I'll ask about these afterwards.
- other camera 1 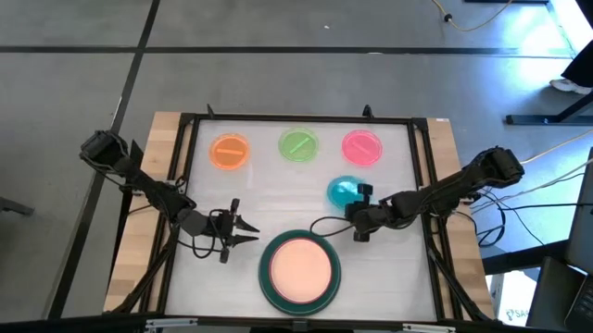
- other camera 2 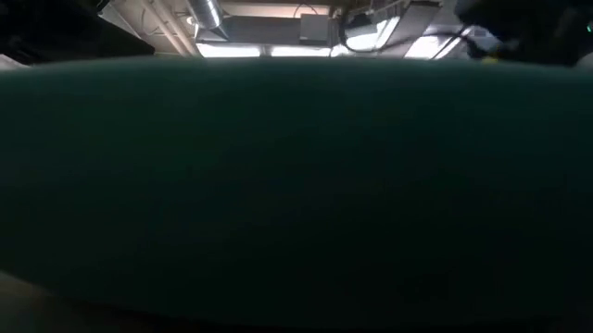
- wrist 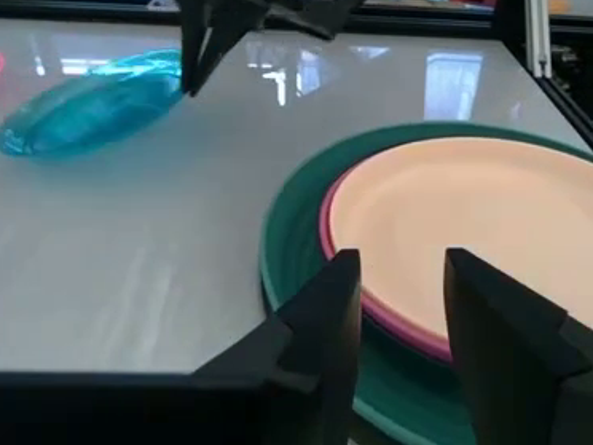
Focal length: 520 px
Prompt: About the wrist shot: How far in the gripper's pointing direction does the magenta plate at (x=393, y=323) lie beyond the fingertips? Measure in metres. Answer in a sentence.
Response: Along the gripper's pointing direction, the magenta plate at (x=393, y=323) lies ahead of the fingertips by 0.082 meters.

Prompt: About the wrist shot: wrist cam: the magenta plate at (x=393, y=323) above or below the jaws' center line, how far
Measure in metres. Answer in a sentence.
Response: From the hand camera's perspective, the magenta plate at (x=393, y=323) is offset from the gripper centerline by 0.072 meters down.

